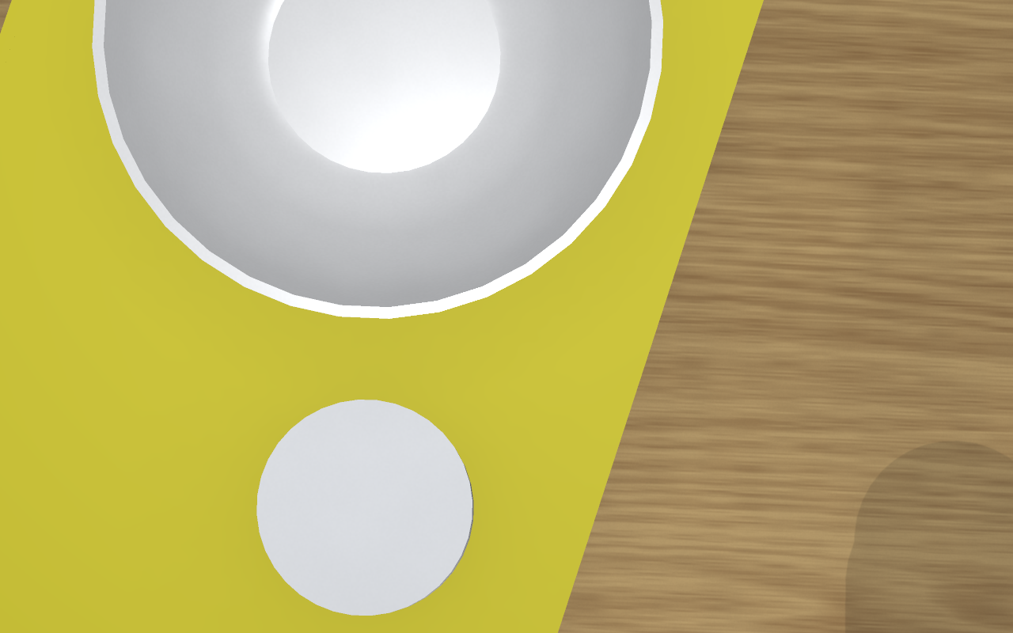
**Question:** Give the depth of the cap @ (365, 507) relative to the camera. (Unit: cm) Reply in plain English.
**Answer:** The estimated depth of the cap @ (365, 507) from the camera is 82.9 cm.

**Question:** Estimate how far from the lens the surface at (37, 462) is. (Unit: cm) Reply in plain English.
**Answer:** The surface at (37, 462) appears at a camera distance of 85.1 cm.

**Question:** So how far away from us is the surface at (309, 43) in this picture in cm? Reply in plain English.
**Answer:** In this image, the depth of the surface at (309, 43) is roughly 85.6 cm.

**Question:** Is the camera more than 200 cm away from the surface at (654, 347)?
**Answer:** no

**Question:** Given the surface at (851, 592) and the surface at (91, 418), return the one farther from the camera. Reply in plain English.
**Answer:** Between the surface at (91, 418) and the surface at (851, 592), the one that lies farther from the camera is the surface at (851, 592).

